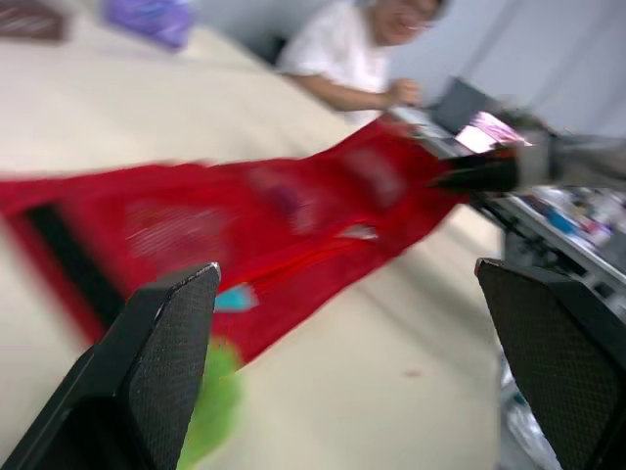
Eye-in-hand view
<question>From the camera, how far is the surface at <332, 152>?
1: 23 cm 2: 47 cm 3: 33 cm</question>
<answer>2: 47 cm</answer>
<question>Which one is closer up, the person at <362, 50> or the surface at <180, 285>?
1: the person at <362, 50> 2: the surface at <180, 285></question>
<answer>2: the surface at <180, 285></answer>
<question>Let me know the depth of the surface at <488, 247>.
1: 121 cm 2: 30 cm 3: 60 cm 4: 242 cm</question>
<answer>3: 60 cm</answer>
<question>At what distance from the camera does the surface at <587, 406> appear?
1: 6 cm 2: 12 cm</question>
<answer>1: 6 cm</answer>
